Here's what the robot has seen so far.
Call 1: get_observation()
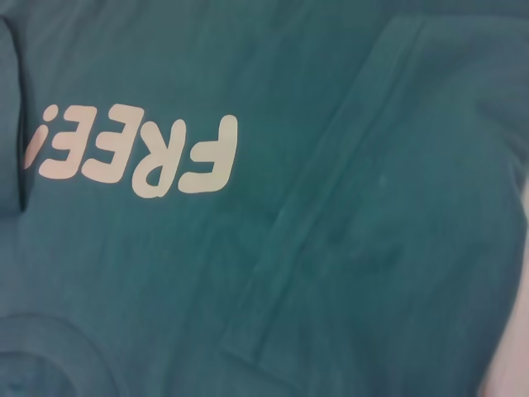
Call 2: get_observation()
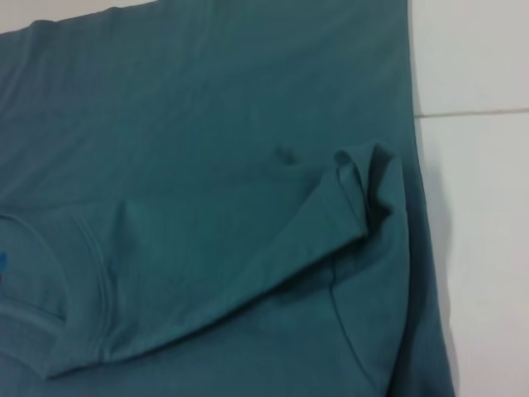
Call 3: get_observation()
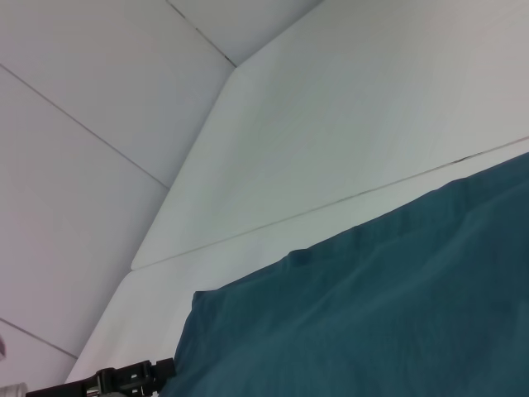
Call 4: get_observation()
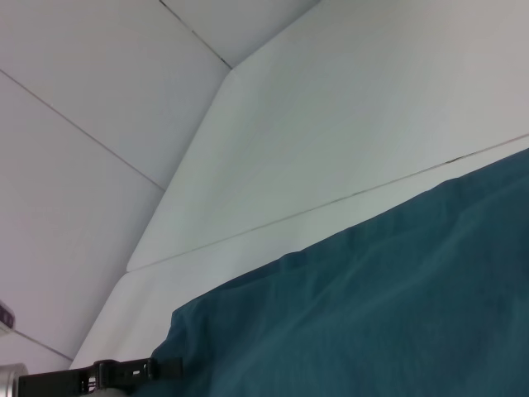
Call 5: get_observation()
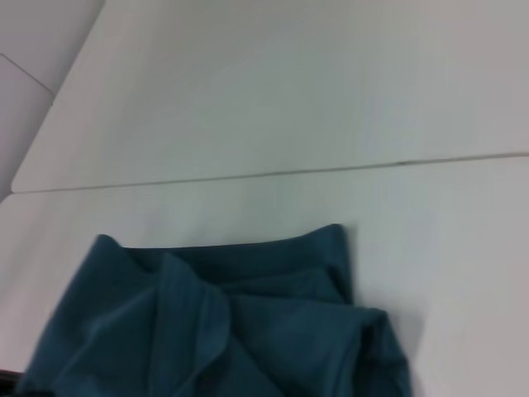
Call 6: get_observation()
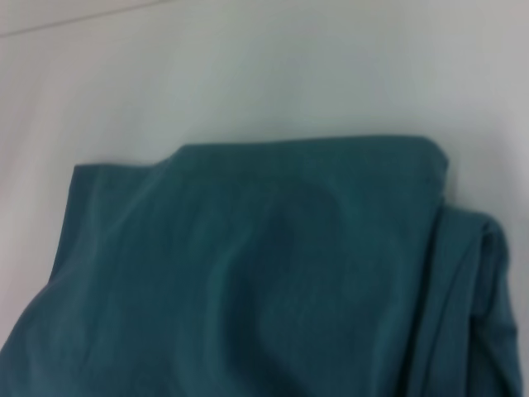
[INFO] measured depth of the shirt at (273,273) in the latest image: 9.3 inches
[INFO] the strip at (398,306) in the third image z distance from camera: 15.8 inches
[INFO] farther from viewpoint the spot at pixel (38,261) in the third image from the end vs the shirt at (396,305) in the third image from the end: the spot at pixel (38,261) in the third image from the end
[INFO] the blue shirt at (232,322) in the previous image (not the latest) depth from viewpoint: 16.6 inches
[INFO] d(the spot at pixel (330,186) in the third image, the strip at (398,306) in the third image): 8.4 inches
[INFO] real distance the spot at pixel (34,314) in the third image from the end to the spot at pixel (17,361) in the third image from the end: 3.2 inches
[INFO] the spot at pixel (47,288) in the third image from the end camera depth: 35.5 inches
